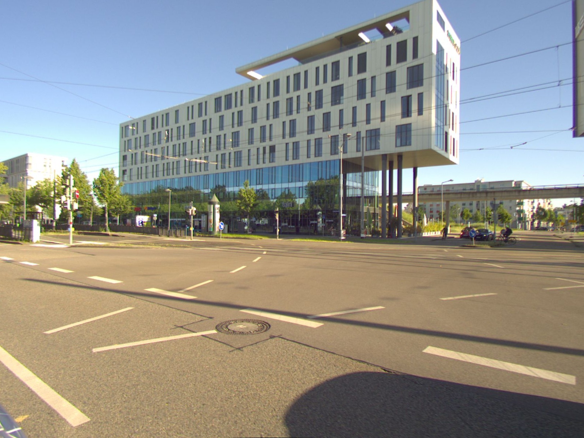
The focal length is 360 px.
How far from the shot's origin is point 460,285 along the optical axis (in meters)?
8.79

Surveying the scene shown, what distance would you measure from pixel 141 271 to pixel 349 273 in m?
6.37

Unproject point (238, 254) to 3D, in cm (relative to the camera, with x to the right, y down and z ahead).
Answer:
(-248, 158, 1659)

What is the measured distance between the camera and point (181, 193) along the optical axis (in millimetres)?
72888

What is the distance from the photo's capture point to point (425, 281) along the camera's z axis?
31.3 feet

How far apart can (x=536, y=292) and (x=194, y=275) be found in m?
8.26

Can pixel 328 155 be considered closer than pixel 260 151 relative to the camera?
Yes

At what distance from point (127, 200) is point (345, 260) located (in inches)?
2298

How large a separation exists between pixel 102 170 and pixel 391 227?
3777 centimetres

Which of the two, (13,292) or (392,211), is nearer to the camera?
(13,292)

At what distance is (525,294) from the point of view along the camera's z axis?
7.76m

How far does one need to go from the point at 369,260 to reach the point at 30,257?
46.8 ft

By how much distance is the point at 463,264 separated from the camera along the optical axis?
1373 centimetres

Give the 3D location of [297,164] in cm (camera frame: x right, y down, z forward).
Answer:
(78, -811, 5585)

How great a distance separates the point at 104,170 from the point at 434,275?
41.1m

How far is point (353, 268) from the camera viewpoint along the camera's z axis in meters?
12.0

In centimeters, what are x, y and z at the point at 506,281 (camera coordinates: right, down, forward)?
(535, 152, 940)

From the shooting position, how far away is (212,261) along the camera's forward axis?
13.7 meters

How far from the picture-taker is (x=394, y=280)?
9.42m

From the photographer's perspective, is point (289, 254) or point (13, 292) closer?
point (13, 292)

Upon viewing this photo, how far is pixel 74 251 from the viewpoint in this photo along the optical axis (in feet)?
60.0

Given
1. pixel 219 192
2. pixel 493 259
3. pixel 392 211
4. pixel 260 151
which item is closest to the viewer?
pixel 493 259

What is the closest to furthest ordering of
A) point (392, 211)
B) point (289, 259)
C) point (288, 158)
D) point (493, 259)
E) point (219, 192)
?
point (289, 259) < point (493, 259) < point (392, 211) < point (288, 158) < point (219, 192)
